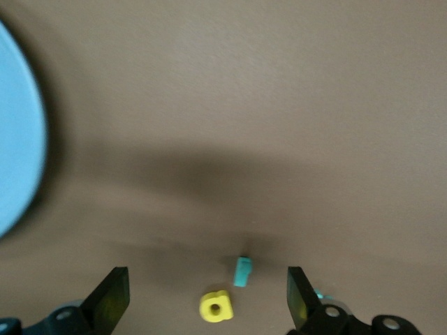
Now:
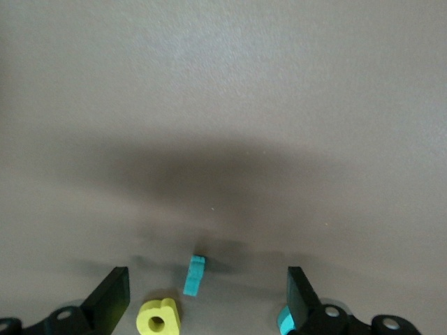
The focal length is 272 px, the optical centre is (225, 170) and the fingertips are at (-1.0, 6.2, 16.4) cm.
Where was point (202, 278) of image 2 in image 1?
[250, 272]
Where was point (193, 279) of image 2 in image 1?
[241, 274]
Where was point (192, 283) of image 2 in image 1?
[241, 276]
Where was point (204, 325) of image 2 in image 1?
[253, 309]
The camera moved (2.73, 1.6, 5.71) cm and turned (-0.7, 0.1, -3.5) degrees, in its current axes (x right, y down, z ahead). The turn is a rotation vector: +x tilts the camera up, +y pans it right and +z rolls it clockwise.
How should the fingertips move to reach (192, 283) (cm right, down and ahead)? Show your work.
In image 1: (241, 276)
Lens distortion: small
With the camera's turn undone = (241, 276) rotated by (0.7, -0.1, 3.5) degrees = (234, 273)
Disparity in x = 234 − 192 = 42 px
Pixels from centre = 234 − 225 = 9 px
Depth = (focal length × move right − pixels from centre × move ahead) ÷ disparity = (272 × 2.73 − 9 × 5.71) ÷ 42 = (742.56 − 51.39) ÷ 42 = 691.17 ÷ 42 = 16.5 cm
Right of the camera = (x − centre x) × depth ÷ focal length = (192 − 225) × 16.5 ÷ 272 = -2.0 cm
Down from the camera = (y − centre y) × depth ÷ focal length = (283 − 170) × 16.5 ÷ 272 = 6.9 cm
Offset = (right, down, depth) − fingertips = (-2.0, 6.9, 16.5) − (-1.0, 6.2, 16.4) = (-1.0, 0.7, 0.1) cm
Between the fingers? yes
